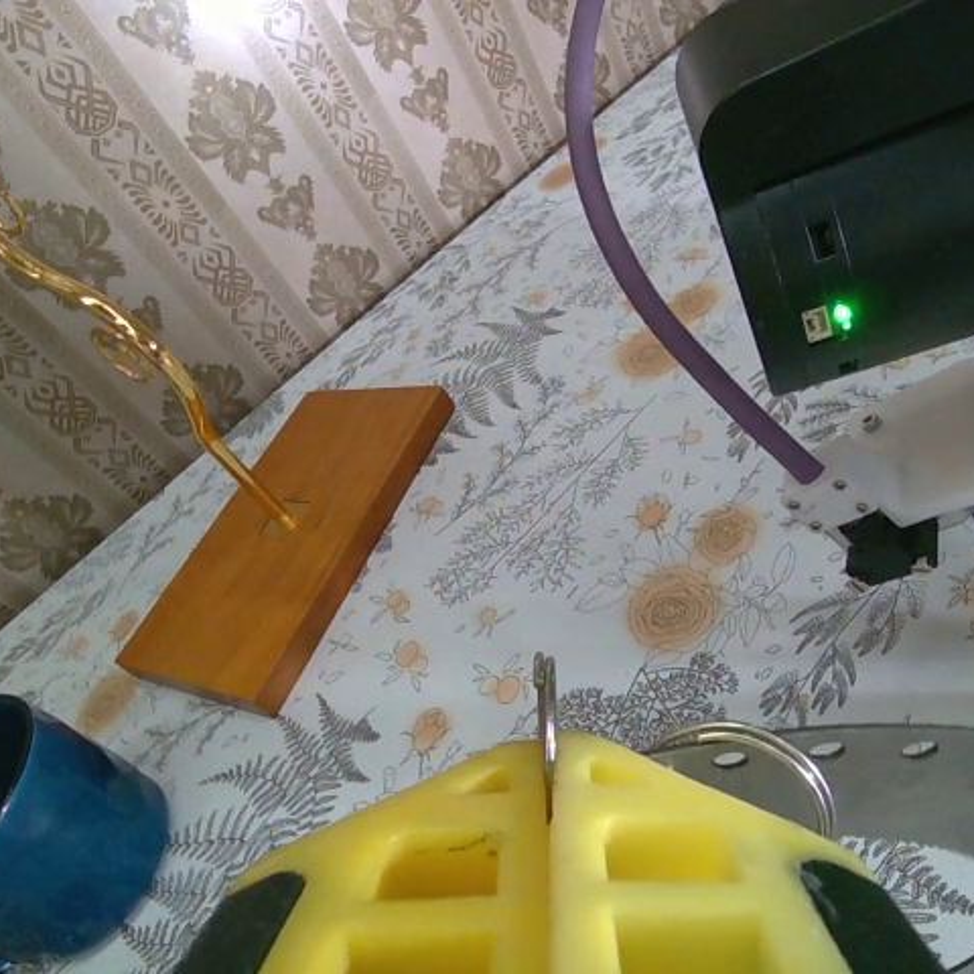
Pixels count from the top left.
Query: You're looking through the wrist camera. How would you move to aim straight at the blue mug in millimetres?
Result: left by 195, down by 173
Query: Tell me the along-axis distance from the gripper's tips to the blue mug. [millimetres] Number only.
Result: 138
